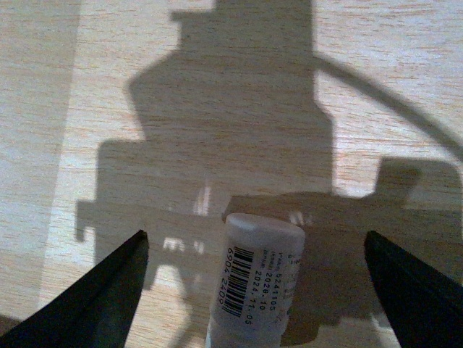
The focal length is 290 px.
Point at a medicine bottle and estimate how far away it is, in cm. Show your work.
Position in the image: (257, 283)
Endpoints: (220, 279), (294, 292)
Apparent size = sqrt((294 - 220)^2 + (292 - 279)^2) = 75 px
Real size: about 2.5 cm
Depth = focal length * real size / apparent size = 290 * 2.5 / 75 = 9.7 cm
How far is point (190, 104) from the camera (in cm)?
12.9
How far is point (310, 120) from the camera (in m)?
0.119
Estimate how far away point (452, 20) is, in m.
0.110
